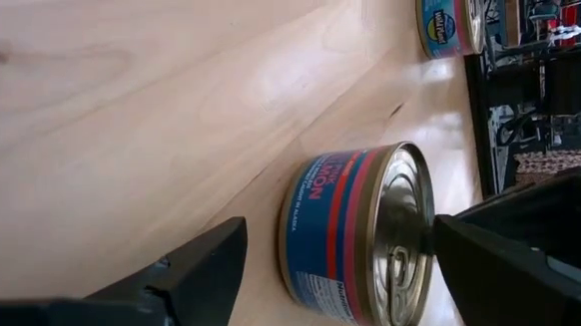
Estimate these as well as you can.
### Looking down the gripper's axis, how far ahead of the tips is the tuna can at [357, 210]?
Roughly 0.5 inches.

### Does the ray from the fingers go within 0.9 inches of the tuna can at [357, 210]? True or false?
true

